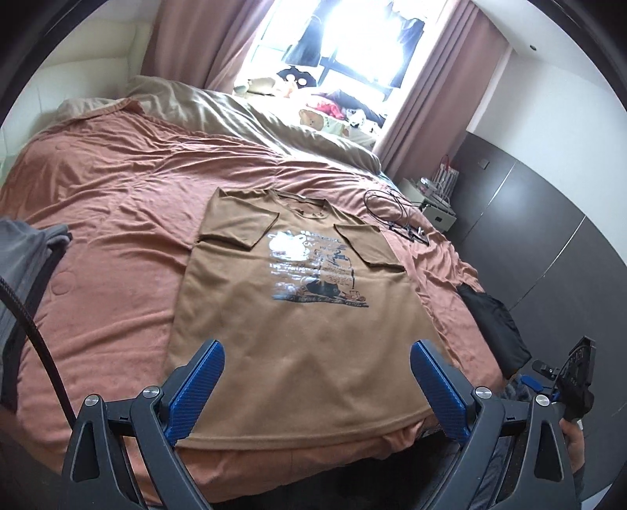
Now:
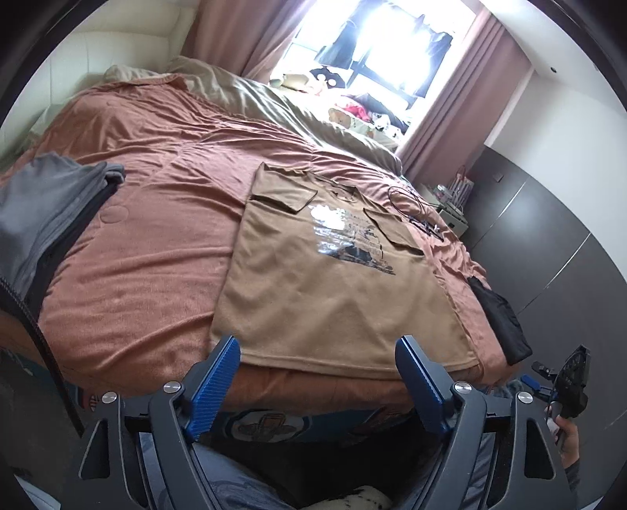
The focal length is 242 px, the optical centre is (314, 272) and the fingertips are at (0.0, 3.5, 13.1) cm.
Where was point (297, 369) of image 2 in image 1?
[245, 449]
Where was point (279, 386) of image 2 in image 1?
[229, 466]
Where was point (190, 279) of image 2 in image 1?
[133, 356]
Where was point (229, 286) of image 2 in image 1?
[169, 363]
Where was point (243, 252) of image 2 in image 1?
[185, 316]
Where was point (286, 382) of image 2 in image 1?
[236, 461]
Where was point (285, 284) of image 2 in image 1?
[232, 349]
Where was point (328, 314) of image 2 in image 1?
[282, 379]
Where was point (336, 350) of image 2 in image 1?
[290, 421]
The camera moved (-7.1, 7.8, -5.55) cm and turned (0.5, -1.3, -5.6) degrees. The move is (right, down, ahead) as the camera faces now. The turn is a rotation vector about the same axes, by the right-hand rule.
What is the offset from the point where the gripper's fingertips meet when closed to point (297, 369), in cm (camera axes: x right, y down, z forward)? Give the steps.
Match in image 1: (245, 449)
Lens distortion: too large to triangulate
Depth: about 26.4 cm
Right of the camera: about -2.0 cm
Down from the camera: about 11.3 cm
Offset = (right, down, depth) - fingertips = (-2.0, 11.3, 26.4) - (0.0, 3.5, 13.1) = (-2.0, 7.8, 13.3) cm
Between the fingers? no
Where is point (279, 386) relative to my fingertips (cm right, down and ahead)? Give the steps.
Match in image 1: (229, 466)
Lens distortion: too large to triangulate
Depth: about 25.1 cm
Right of the camera: about -4.0 cm
Down from the camera: about 13.0 cm
Offset = (right, down, depth) - fingertips = (-4.0, 13.0, 25.1) - (0.0, 3.5, 13.1) = (-4.0, 9.5, 12.0) cm
Between the fingers? no
